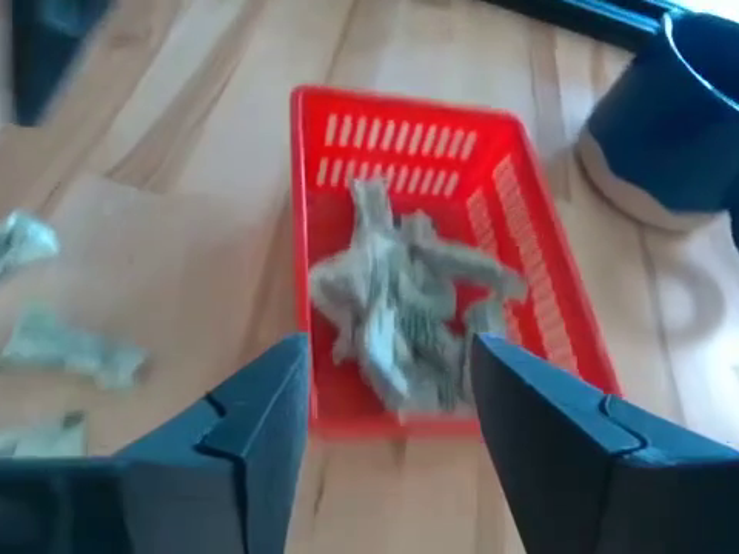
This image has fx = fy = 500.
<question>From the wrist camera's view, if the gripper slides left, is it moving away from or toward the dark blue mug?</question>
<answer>Away from.</answer>
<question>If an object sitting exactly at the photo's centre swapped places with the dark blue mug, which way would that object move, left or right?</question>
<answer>Right.</answer>
